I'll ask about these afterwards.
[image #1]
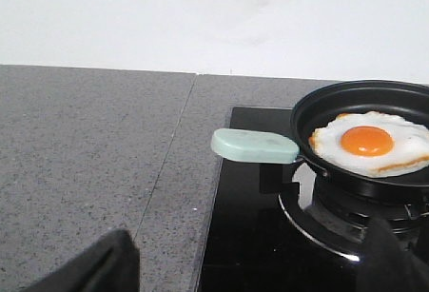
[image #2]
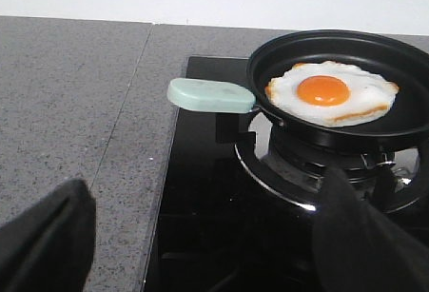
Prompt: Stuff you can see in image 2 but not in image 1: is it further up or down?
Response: down

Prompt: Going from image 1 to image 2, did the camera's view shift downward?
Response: yes

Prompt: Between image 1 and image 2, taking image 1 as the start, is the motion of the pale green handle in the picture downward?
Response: no

